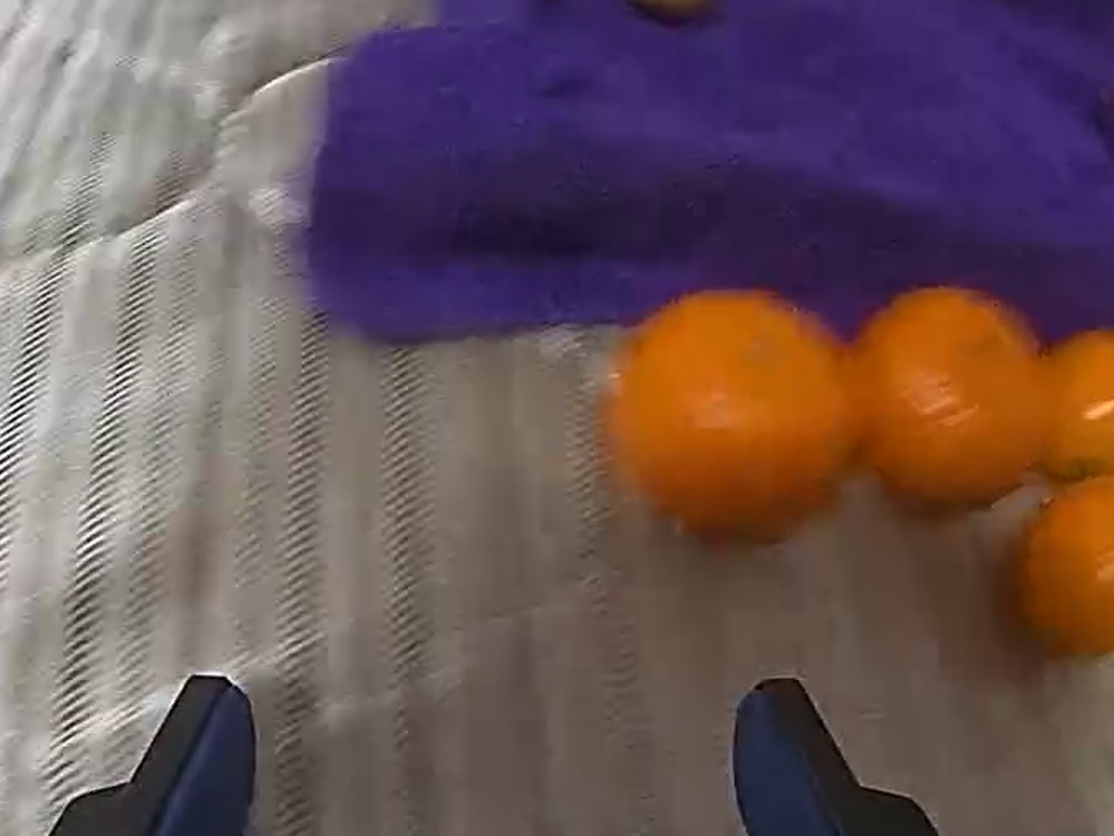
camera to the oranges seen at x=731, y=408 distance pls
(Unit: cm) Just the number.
14.7
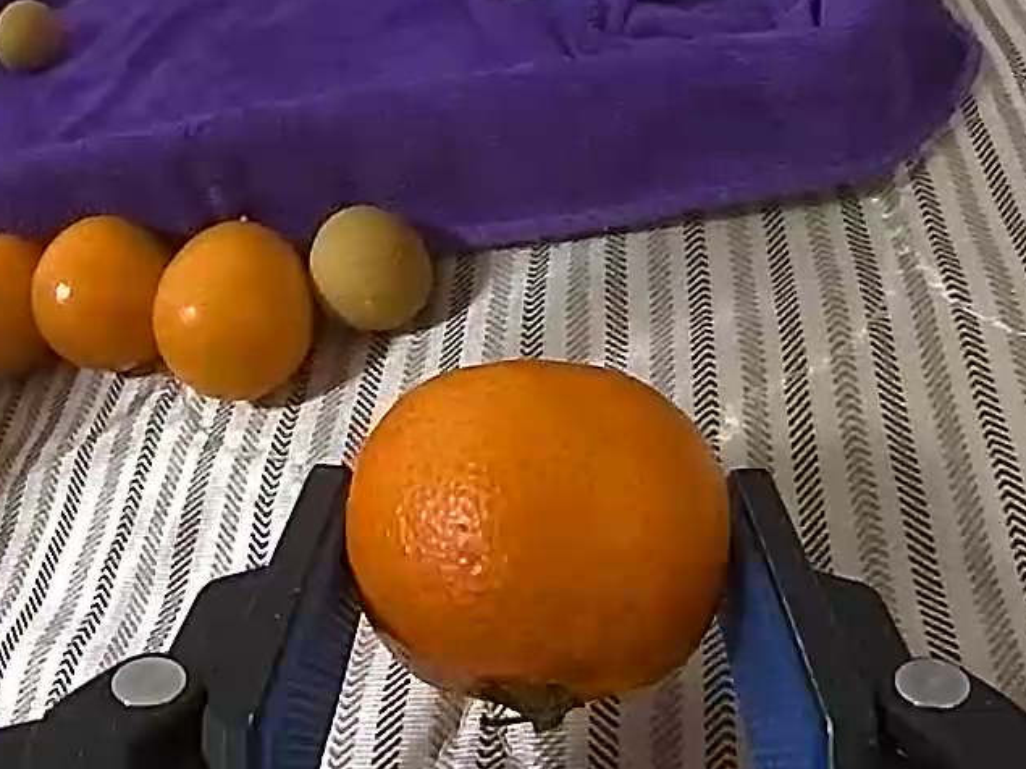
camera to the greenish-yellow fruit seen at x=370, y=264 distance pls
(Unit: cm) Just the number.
18.7
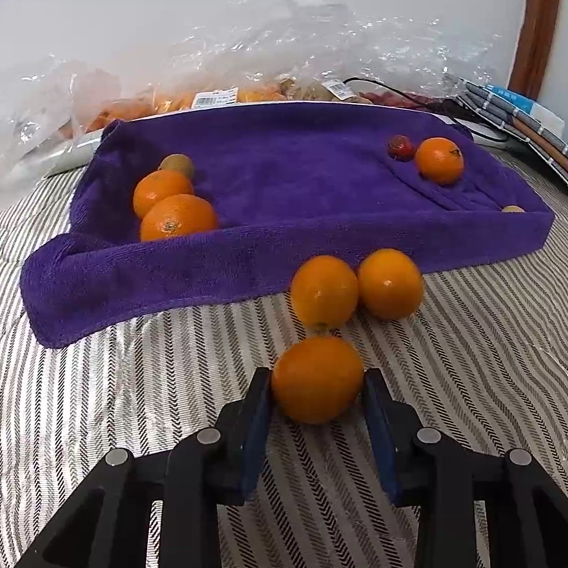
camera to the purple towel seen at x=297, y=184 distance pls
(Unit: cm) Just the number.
22.0
